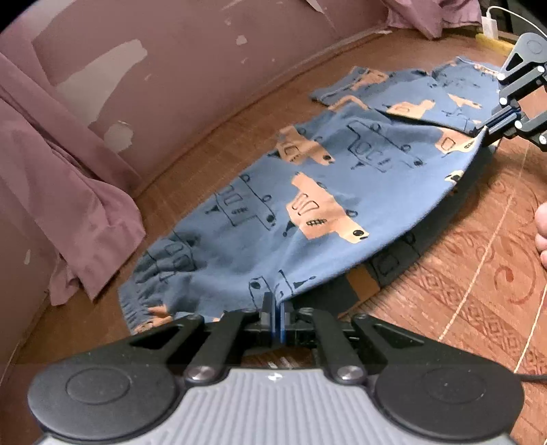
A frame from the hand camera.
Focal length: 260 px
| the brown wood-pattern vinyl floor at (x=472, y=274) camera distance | 12.0 centimeters |
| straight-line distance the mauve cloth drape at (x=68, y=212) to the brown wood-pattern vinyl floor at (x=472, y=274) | 45.1 centimeters |
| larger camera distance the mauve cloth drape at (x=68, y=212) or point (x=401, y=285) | the mauve cloth drape at (x=68, y=212) |
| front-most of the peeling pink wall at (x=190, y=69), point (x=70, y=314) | point (x=70, y=314) |
